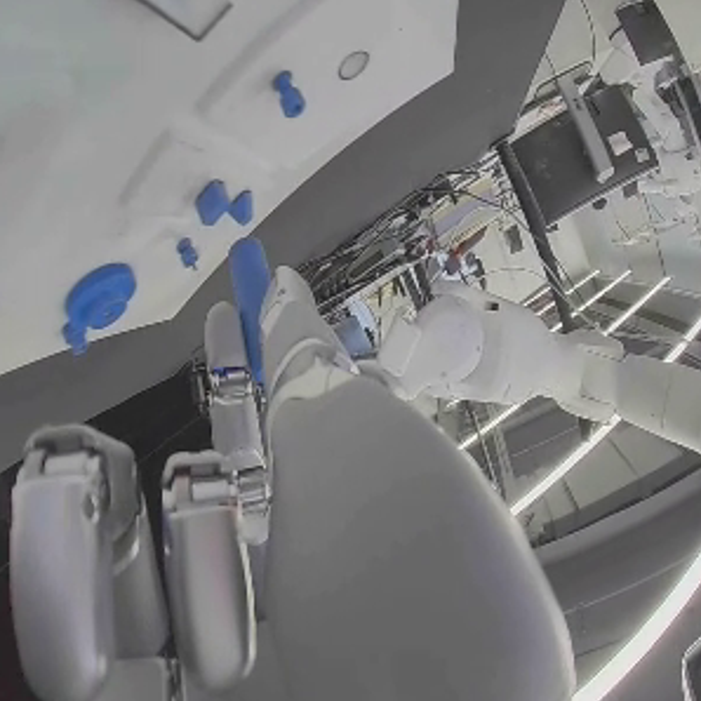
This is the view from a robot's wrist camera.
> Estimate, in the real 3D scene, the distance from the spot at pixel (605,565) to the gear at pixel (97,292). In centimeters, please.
Approximately 350.9cm.
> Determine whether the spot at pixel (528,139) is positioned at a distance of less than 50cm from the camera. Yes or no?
No.
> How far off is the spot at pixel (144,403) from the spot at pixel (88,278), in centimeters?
Approximately 101.6cm.
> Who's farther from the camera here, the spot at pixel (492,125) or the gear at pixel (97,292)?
The spot at pixel (492,125).
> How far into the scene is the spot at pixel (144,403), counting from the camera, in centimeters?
Approximately 101.3cm.
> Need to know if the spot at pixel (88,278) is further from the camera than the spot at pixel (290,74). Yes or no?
Yes.
